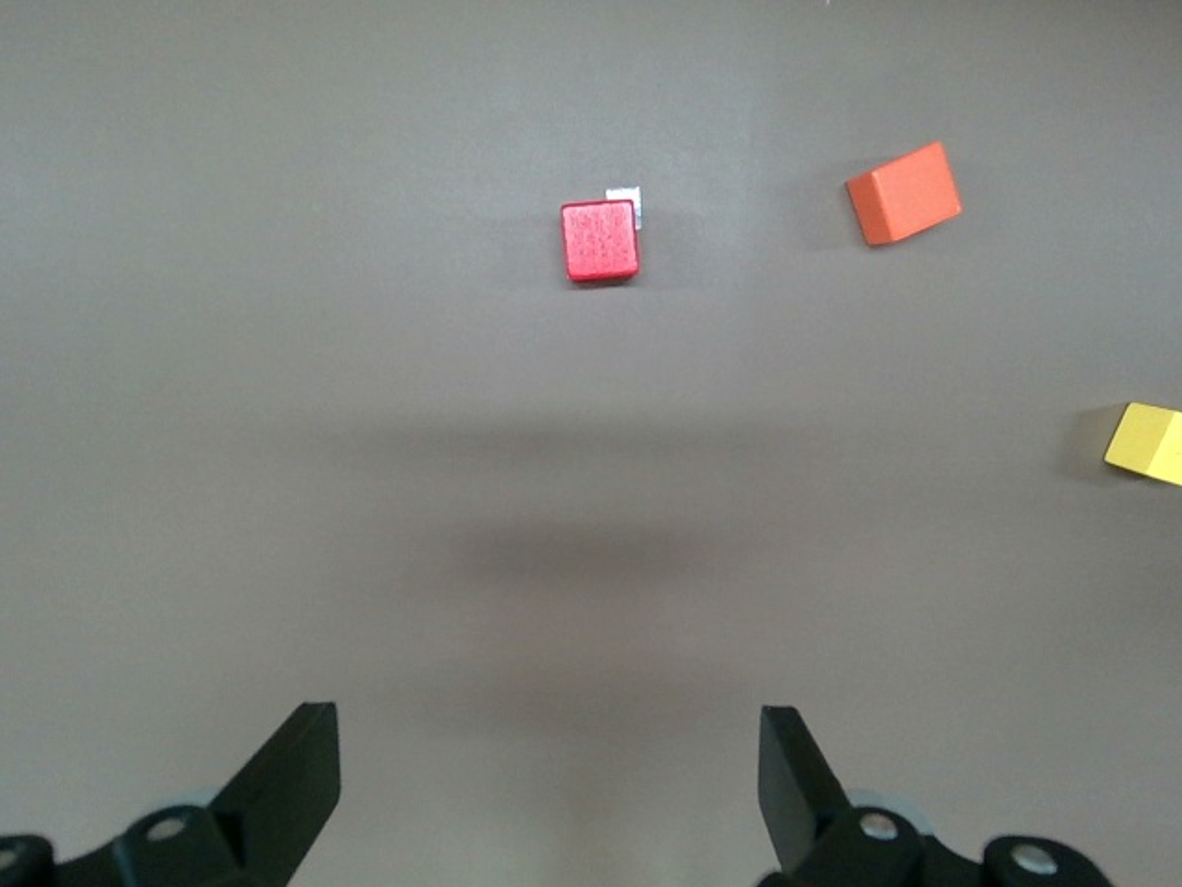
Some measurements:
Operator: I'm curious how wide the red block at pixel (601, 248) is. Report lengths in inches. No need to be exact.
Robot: 2 in
